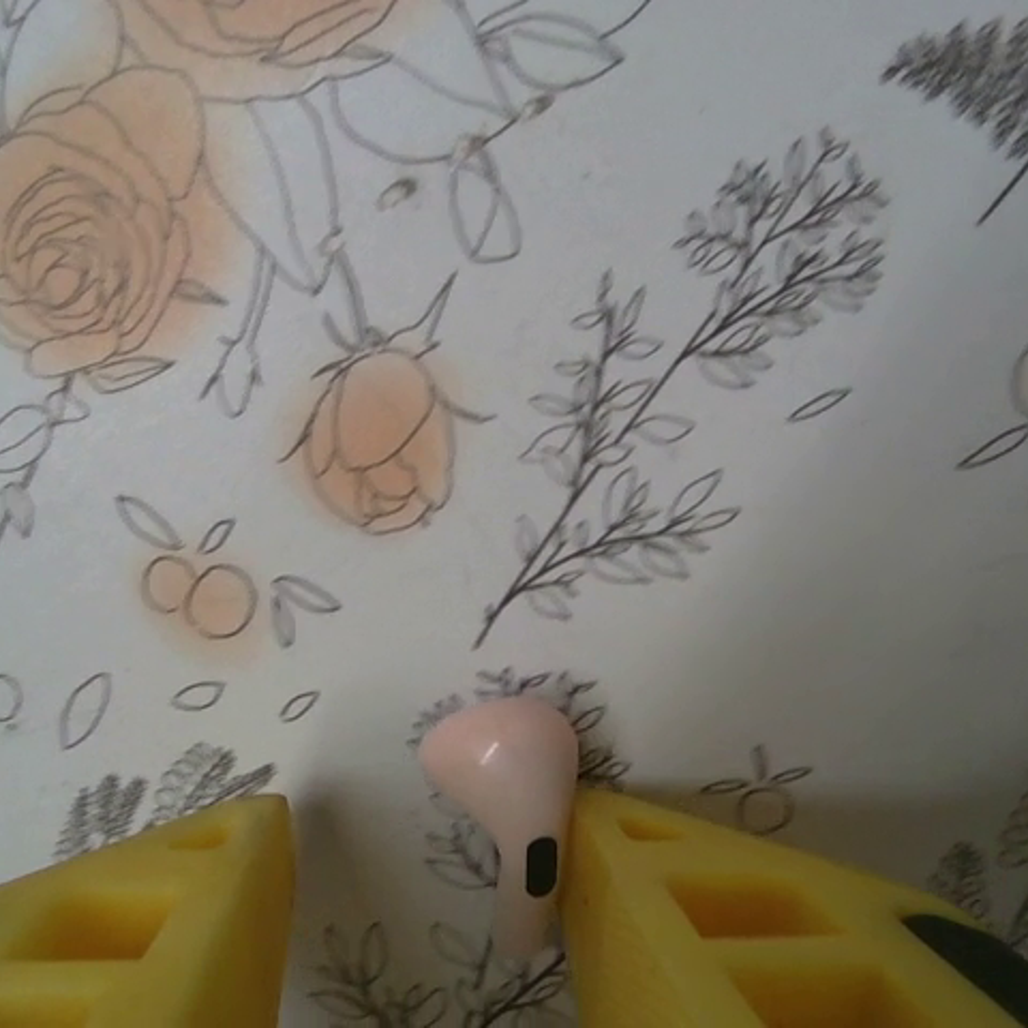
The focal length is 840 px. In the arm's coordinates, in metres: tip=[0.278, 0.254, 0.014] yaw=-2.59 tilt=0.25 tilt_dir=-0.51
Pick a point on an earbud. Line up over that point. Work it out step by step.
Earbud: at (500, 797)
Going straight down, the gripper lands at: (426, 815)
Error right in the picture ≈ 0.008 m
Error up in the picture ≈ 0.008 m
Picture right, in the arm's axes = (cos(yaw), sin(yaw)) = (cos(-2.59), sin(-2.59)) = (-0.852, -0.524)
Picture up, in the arm's axes = (-sin(yaw), cos(yaw)) = (0.524, -0.852)
Move = error right * picture right + error up * picture up = 0.008 * (-0.852, -0.524) + 0.008 * (0.524, -0.852) = (-0.003, -0.011) m
Goal = tip + move = (0.278, 0.254) + (-0.003, -0.011) = (0.275, 0.243) m
Distance to move = sqrt((-0.003)^2 + (-0.011)^2) = 0.011 m
Lined up before moving (within 0.02 m)? 0.011 < 0.02, so yes
